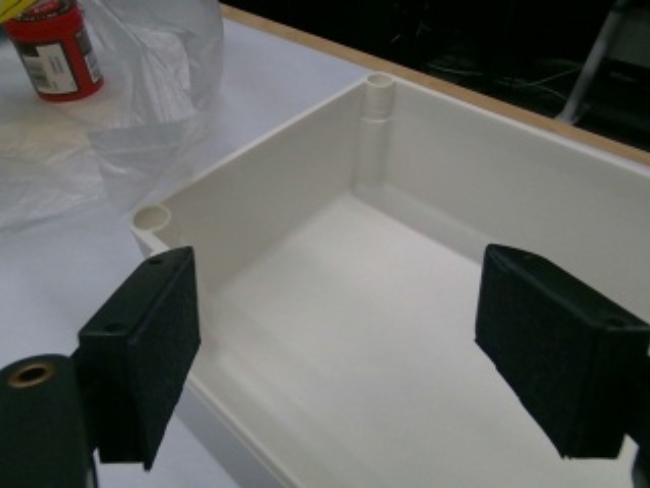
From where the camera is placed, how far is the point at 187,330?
90mm

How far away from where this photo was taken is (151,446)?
0.07 m

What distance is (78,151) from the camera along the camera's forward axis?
356 millimetres

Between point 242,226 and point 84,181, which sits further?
point 84,181

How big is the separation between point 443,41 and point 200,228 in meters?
2.04

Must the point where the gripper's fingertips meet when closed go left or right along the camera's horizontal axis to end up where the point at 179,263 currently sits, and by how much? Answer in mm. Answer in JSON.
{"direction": "left", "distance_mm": 32}

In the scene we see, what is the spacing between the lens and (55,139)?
0.37m

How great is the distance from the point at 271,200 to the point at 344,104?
0.252ft

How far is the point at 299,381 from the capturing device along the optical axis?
22.9 centimetres

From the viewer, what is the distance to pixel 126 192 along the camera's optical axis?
185 millimetres

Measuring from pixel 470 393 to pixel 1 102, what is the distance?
471mm

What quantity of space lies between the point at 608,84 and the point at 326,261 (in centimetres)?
185.9

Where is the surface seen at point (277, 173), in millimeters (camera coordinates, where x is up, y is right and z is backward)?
(41, -28, -258)

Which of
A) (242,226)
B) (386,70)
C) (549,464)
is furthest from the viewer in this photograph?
(386,70)

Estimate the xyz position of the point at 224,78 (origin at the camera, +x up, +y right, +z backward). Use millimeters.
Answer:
(171, -104, -450)

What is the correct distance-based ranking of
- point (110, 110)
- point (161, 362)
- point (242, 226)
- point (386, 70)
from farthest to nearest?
point (386, 70)
point (110, 110)
point (242, 226)
point (161, 362)

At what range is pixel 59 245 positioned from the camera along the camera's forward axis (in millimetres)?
287

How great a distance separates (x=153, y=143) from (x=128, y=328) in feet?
0.40

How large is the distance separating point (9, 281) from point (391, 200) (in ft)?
0.85

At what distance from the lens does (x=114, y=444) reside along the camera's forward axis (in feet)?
0.22

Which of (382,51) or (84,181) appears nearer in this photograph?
(84,181)

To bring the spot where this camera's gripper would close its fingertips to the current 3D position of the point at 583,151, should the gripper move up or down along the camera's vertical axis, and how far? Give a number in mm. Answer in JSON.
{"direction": "up", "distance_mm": 56}

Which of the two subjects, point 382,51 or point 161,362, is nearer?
point 161,362

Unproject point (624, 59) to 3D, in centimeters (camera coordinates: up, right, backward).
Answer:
(58.4, 95.0, -144.8)

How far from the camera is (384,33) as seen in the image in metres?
1.61

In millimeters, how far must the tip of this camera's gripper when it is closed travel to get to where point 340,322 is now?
148

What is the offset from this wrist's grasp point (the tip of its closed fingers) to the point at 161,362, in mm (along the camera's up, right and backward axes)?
(-14, -31, 37)
